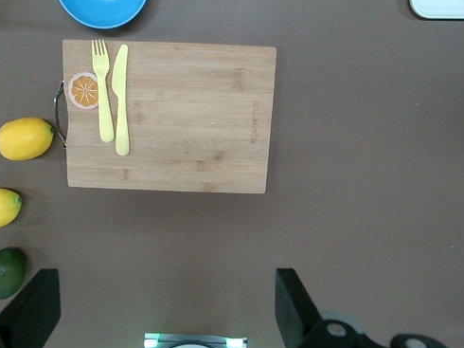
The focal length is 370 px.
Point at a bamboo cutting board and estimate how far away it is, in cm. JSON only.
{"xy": [200, 98], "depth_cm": 57.9}
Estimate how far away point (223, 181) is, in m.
0.609
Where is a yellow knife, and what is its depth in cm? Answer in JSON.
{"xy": [119, 71], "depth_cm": 56.8}
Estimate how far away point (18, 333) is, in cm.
11.6
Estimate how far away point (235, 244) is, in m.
0.644
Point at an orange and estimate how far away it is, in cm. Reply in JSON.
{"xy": [81, 85], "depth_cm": 57.3}
